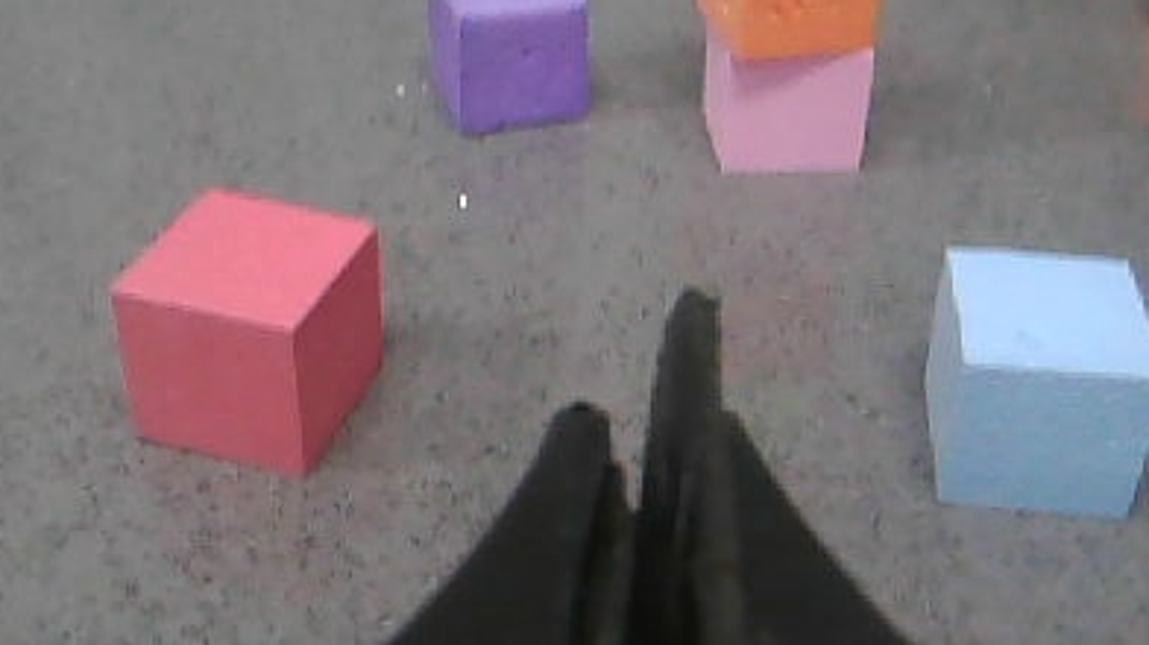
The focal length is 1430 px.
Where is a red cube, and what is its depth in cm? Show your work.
Location: (253, 306)
Edge pixels: (113, 297), (379, 359)
Span in the image = sqrt((379 - 113)^2 + (359 - 297)^2) = 273 px
True span: about 9.0 cm
Distance = focal length * true span / span in the image = 1430 * 9.0 / 273 = 47.1 cm
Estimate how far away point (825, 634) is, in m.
0.080
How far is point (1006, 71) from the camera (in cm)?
71.8
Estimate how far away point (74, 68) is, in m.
0.678
